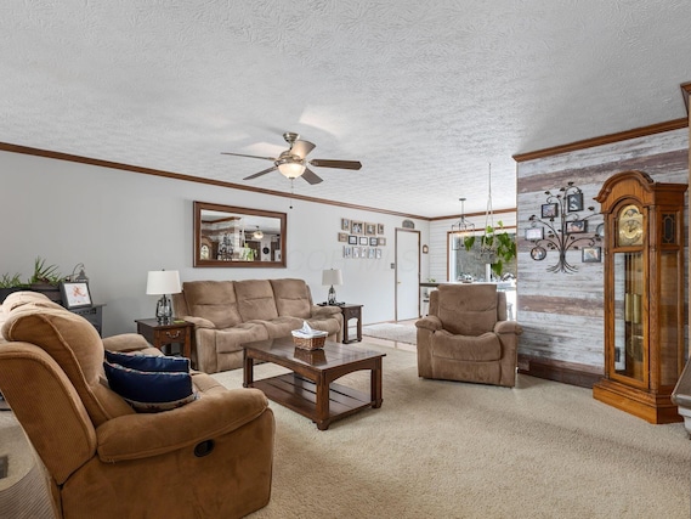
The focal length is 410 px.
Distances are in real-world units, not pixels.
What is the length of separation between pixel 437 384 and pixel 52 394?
329 centimetres

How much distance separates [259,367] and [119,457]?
321 cm

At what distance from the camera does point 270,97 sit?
111 inches

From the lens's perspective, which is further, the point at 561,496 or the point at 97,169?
the point at 97,169

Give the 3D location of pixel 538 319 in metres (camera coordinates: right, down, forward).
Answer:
(2.03, 0.63, 4.31)

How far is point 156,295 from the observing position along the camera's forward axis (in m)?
5.00

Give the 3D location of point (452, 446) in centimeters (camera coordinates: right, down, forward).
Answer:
(69, 121, 264)

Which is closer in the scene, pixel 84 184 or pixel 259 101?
pixel 259 101

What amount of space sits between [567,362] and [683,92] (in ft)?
8.26

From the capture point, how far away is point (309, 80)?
2.56 meters

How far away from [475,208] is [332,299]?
3.42 m

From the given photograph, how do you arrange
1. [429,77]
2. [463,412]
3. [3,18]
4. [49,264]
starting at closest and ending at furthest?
[3,18]
[429,77]
[463,412]
[49,264]

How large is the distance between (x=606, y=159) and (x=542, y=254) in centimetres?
106

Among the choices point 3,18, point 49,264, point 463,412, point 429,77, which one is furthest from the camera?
point 49,264

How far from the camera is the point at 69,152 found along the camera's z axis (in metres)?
4.19

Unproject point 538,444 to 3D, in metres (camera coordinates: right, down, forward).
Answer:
(1.27, 1.22, 2.69)

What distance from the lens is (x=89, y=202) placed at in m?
4.46

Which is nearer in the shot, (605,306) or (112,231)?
(605,306)

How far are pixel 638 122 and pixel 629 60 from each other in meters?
1.33

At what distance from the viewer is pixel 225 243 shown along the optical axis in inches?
223

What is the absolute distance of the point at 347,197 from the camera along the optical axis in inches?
263

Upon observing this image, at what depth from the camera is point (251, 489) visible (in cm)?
189

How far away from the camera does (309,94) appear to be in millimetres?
2756
